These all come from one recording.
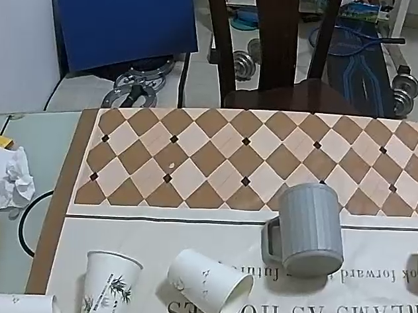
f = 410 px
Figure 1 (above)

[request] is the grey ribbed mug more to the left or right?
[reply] Right
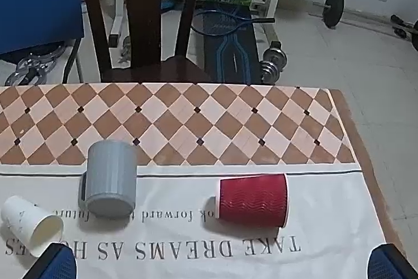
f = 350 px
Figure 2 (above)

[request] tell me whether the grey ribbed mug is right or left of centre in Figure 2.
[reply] Left
